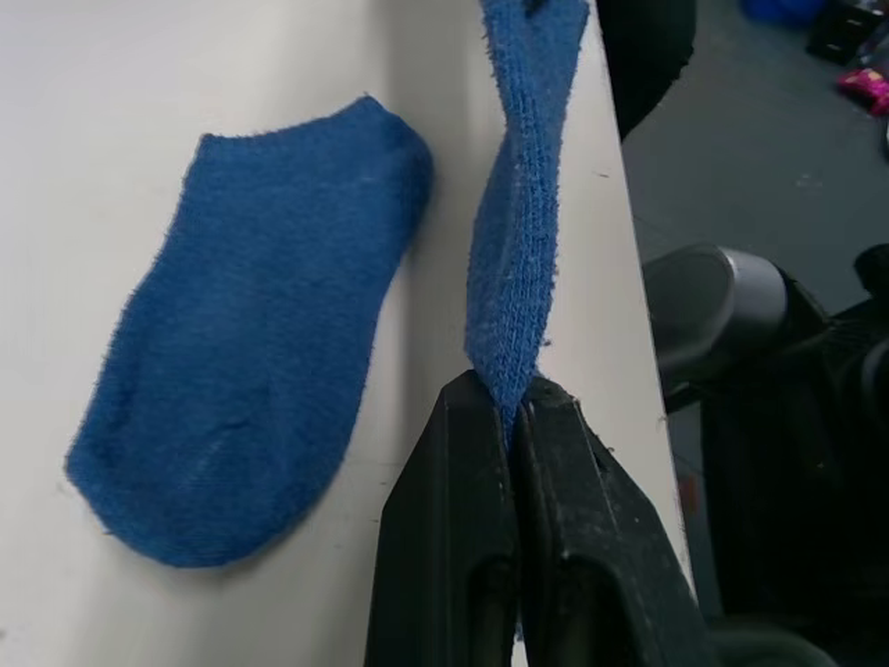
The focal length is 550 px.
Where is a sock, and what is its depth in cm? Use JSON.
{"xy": [217, 424], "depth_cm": 13.9}
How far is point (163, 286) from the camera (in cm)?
16.2
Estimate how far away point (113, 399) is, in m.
0.14
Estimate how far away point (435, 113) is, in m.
0.23
